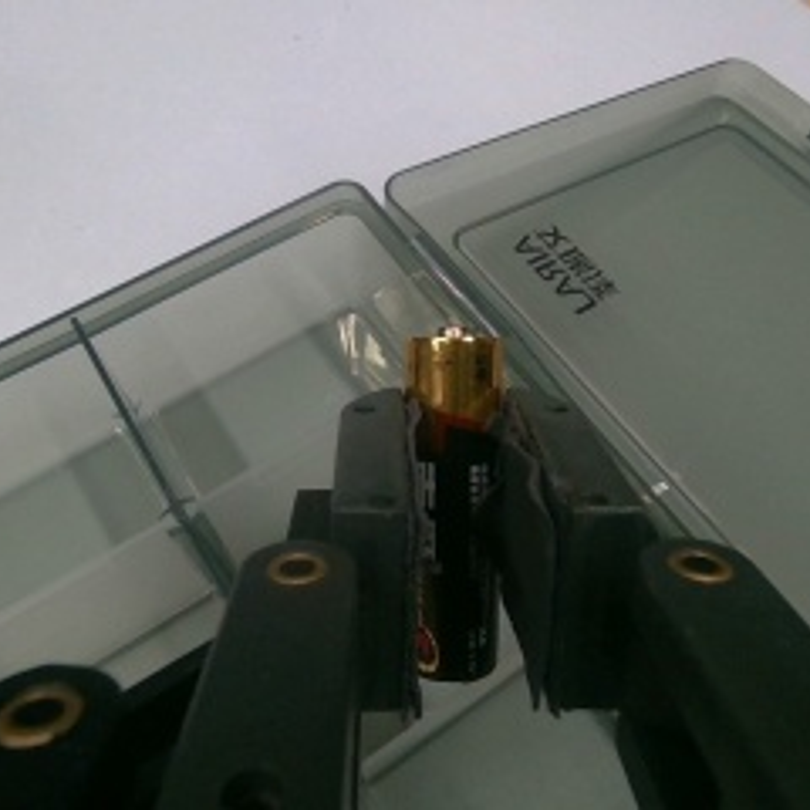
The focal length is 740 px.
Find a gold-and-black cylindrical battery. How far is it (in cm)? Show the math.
Location: (453, 362)
Endpoints: (453, 329), (453, 680)
Size in pixels = 680 − 329 = 351 px
True size ≈ 4.5 cm
Distance = focal length × true size ÷ size in pixels = 740 × 4.5 ÷ 351 = 9.5 cm
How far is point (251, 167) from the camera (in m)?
0.216
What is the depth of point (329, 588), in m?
0.066
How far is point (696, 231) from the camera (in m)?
0.202
